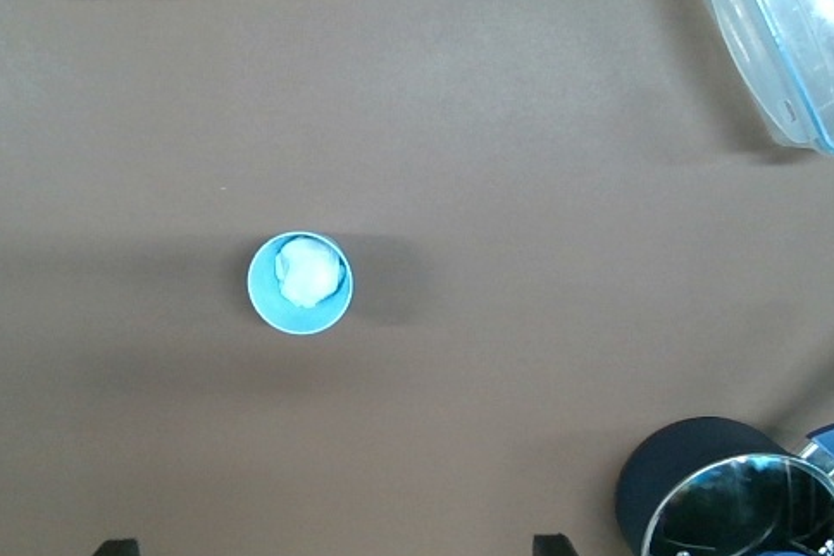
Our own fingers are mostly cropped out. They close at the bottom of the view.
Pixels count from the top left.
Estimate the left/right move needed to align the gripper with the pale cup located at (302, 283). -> 5.3 cm to the left
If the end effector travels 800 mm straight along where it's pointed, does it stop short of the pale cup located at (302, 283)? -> no
